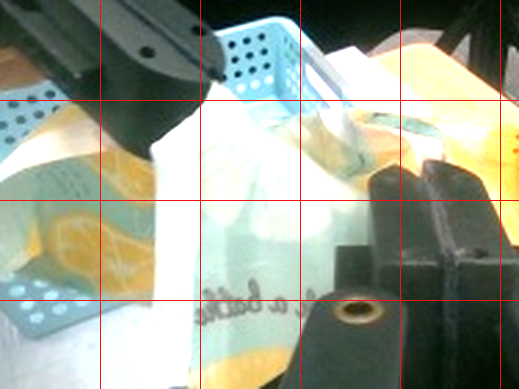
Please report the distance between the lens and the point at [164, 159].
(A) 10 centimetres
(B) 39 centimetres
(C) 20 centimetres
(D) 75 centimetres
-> (A)
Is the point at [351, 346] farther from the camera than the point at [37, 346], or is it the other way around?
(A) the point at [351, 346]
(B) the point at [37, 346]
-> (B)
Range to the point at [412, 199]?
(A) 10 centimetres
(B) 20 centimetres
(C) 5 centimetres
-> (A)
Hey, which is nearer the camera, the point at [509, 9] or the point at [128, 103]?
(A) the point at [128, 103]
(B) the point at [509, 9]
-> (A)
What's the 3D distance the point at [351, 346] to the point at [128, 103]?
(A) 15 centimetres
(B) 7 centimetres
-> (B)
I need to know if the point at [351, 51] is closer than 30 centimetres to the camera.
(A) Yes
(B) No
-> (B)
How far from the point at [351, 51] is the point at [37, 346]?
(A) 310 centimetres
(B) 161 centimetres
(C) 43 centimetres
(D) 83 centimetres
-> (C)
